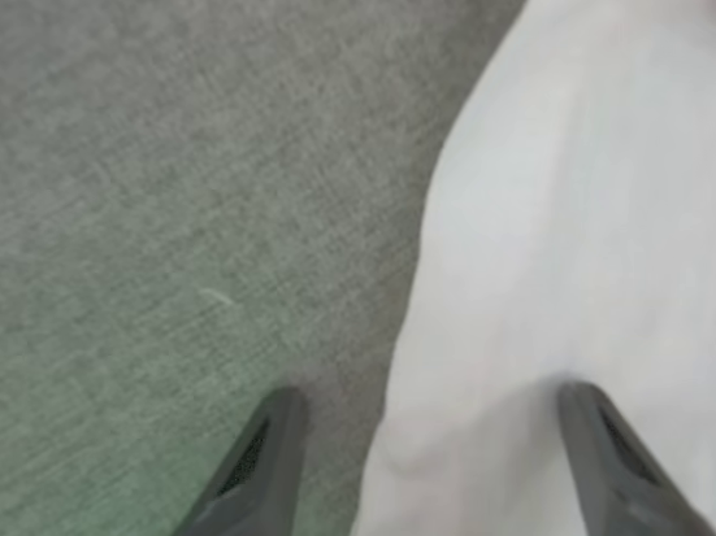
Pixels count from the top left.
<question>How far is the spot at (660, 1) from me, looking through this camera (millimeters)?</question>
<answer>100 mm.</answer>
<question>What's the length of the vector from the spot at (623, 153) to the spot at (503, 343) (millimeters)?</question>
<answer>37 mm.</answer>
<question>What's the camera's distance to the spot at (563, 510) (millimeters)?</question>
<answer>100 mm.</answer>
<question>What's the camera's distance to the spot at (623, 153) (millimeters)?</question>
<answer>102 mm.</answer>
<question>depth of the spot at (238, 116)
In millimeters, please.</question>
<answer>102 mm.</answer>
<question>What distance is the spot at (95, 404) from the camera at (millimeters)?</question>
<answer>101 mm.</answer>
